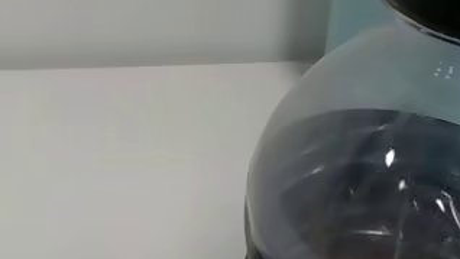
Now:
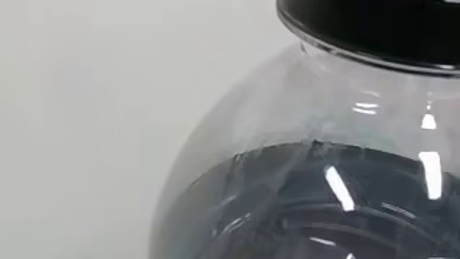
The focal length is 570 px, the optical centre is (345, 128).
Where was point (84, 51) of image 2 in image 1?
out of view
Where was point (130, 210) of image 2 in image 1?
out of view
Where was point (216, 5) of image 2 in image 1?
out of view
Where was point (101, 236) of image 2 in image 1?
out of view
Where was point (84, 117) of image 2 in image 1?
out of view
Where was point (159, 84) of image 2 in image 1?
out of view
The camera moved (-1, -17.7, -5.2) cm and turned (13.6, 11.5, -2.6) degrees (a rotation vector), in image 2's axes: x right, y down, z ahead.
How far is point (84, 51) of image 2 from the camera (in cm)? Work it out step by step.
In image 1: out of view, so can't triangulate
Depth: about 30.0 cm
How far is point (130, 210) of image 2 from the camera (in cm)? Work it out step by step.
In image 1: out of view, so can't triangulate
Depth: about 34.8 cm
